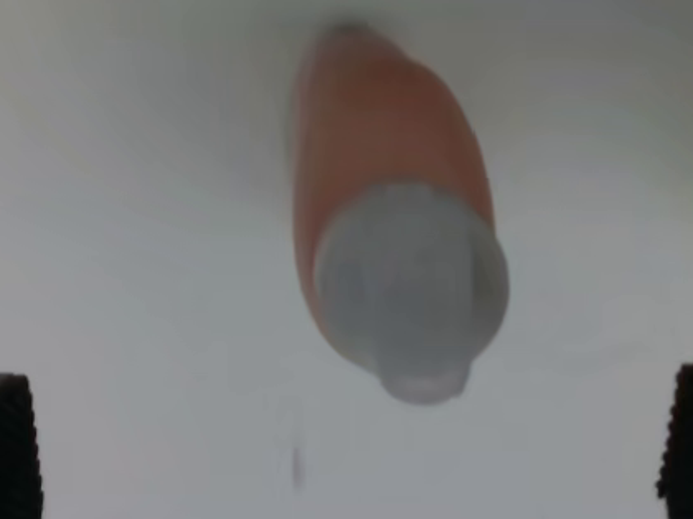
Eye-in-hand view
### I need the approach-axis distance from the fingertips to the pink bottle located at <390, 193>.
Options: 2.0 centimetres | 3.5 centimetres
2.0 centimetres

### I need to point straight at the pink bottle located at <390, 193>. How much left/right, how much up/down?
0.6 centimetres to the right, then 1.9 centimetres up

